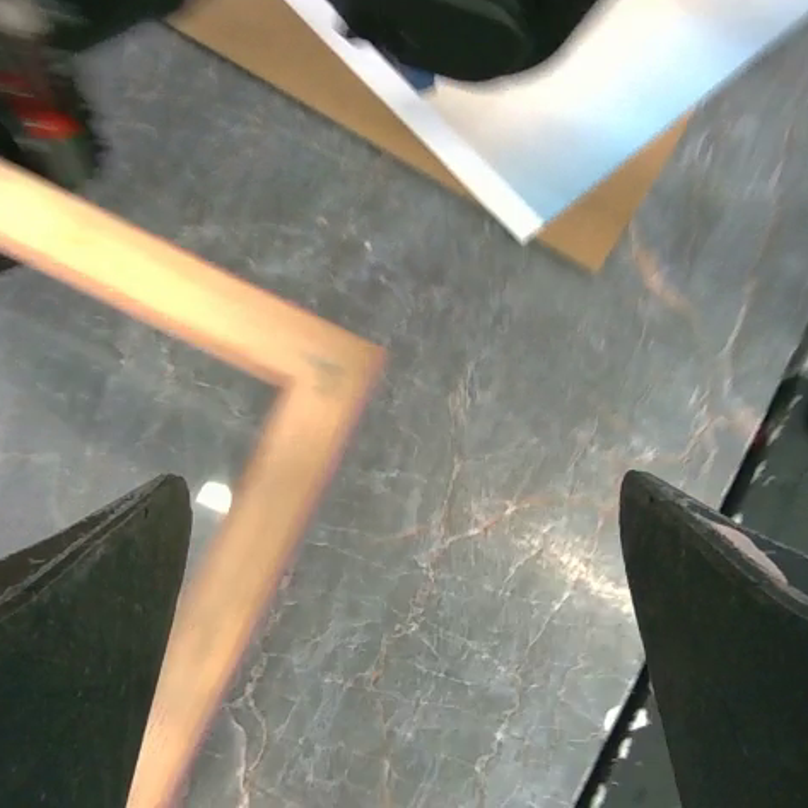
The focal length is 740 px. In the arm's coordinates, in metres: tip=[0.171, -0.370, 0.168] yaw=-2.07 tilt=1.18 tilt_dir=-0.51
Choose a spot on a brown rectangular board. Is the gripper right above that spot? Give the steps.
Brown rectangular board: at (241, 21)
Where the gripper would land: (399, 560)
Offset right in the picture ≈ -0.075 m
Offset up in the picture ≈ 0.257 m
Picture right, in the arm's axes = (cos(yaw), sin(yaw)) = (cos(-2.07), sin(-2.07)) = (-0.479, -0.878)
Picture up, in the arm's axes = (-sin(yaw), cos(yaw)) = (0.878, -0.479)
Move = offset right * picture right + offset up * picture up = -0.075 * (-0.479, -0.878) + 0.257 * (0.878, -0.479) = (0.262, -0.057) m
Target = tip + move = (0.171, -0.370) + (0.262, -0.057) = (0.433, -0.427) m
Distance to move = sqrt(0.262^2 + (-0.057)^2) = 0.268 m
Lined up (within 0.02 m)? 0.268 >= 0.02, so no
